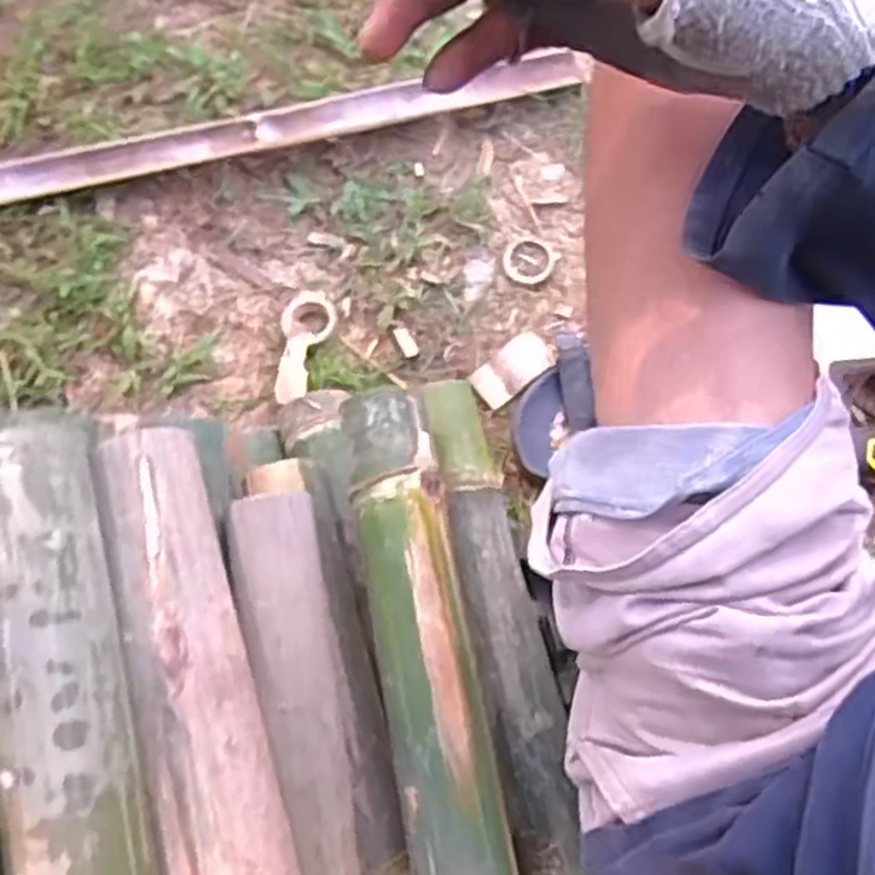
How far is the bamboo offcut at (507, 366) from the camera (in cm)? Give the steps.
Endpoints: (479, 397), (546, 341)
True size ≈ 8.5 cm
Size in pixels = √((546 - 479)² + (397 - 341)²) = 87 px
Focal length ≈ 840 px
Depth = focal length · true size / size in pixels = 840 · 8.5 / 87 = 82.1 cm
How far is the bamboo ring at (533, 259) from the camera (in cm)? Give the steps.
Endpoints: (500, 262), (558, 262)
True size ≈ 5.9 cm
Size in pixels = 558 - 500 = 58 px
Depth = focal length · true size / size in pixels = 840 · 5.9 / 58 = 85.4 cm
